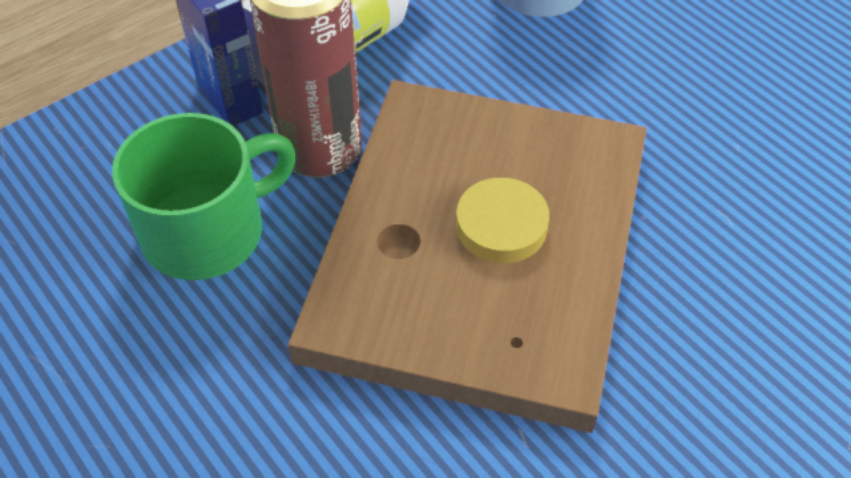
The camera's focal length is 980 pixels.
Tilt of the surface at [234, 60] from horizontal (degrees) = 90
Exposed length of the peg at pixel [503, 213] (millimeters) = 12
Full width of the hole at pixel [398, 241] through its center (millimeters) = 24
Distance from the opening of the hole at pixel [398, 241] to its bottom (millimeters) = 10
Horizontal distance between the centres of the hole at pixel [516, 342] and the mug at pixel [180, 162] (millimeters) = 200
